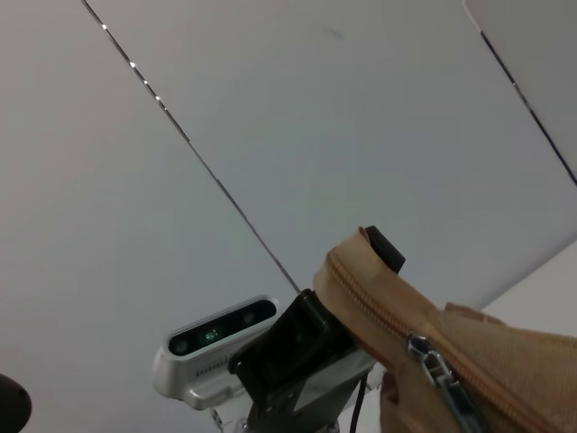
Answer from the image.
the zipper at column 374, row 302 distance from viewpoint:
20.0 centimetres.
farther from viewpoint the spot at pixel column 61, row 23 vs the spot at pixel column 201, row 378:
The spot at pixel column 61, row 23.
the spot at pixel column 129, row 41 depth:
72.7 centimetres.
estimated depth of the spot at pixel column 196, row 304:
77.3 centimetres.
distance camera to the spot at pixel column 124, row 328:
76.7 centimetres.
